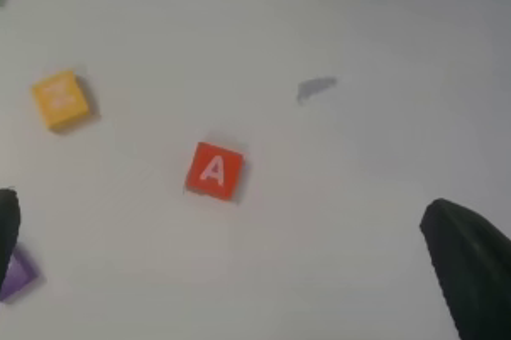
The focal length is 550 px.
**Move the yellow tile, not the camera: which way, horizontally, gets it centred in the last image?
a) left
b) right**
b) right

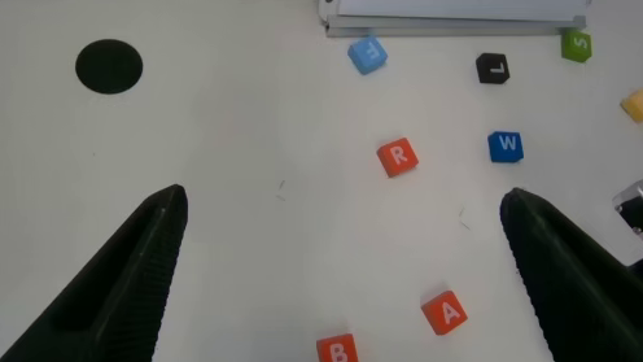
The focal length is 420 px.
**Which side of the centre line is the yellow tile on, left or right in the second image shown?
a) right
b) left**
a) right

